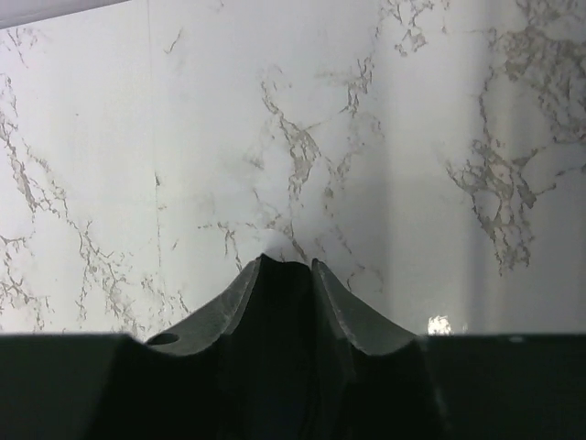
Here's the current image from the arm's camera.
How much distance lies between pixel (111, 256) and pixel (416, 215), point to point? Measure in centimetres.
14.7
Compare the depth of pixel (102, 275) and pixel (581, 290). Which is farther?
pixel (102, 275)
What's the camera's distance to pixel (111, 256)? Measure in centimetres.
17.9
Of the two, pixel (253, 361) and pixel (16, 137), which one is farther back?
pixel (16, 137)
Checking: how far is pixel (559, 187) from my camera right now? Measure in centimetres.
13.5
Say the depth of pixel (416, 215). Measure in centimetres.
14.7
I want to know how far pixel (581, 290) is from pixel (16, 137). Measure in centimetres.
27.6
